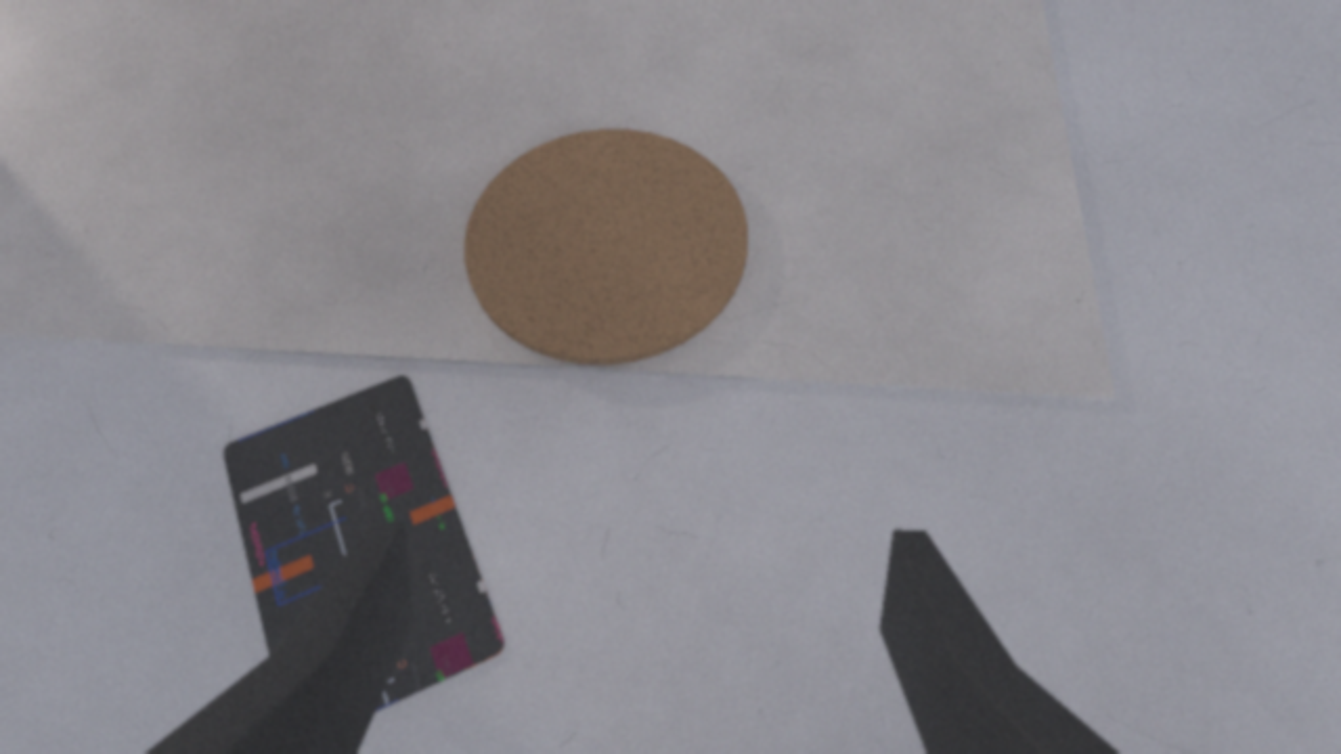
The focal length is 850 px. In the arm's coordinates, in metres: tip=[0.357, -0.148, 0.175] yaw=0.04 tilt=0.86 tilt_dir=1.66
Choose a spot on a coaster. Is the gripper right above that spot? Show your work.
Coaster: pixel (606, 246)
Going straight down, the gripper lands at: (666, 674)
Gap right in the picture ≈ -0.020 m
Gap up in the picture ≈ 0.124 m
Picture right, in the arm's axes = (cos(yaw), sin(yaw)) = (cos(0.04), sin(0.04)) = (0.999, 0.040)
Picture up, in the arm's axes = (-sin(yaw), cos(yaw)) = (-0.040, 0.999)
Move = gap right · picture right + gap up · picture up = -0.020 · (0.999, 0.040) + 0.124 · (-0.040, 0.999) = (-0.025, 0.123) m
Target = tip + move = (0.357, -0.148) + (-0.025, 0.123) = (0.332, -0.025) m
Distance to move = √((-0.025)² + 0.123²) = 0.126 m
Lined up (within 0.02 m)? 0.126 ≥ 0.02, so no
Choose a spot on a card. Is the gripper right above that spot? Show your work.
Card: pixel (330, 499)
Going straight down, the gripper lands at: (666, 674)
Gap right in the picture ≈ -0.090 m
Gap up in the picture ≈ 0.044 m
Picture right, in the arm's axes = (cos(yaw), sin(yaw)) = (cos(0.04), sin(0.04)) = (0.999, 0.040)
Picture up, in the arm's axes = (-sin(yaw), cos(yaw)) = (-0.040, 0.999)
Move = gap right · picture right + gap up · picture up = -0.090 · (0.999, 0.040) + 0.044 · (-0.040, 0.999) = (-0.092, 0.040) m
Target = tip + move = (0.357, -0.148) + (-0.092, 0.040) = (0.265, -0.108) m
Distance to move = √((-0.092)² + 0.040²) = 0.100 m
Lined up (within 0.02 m)? 0.100 ≥ 0.02, so no
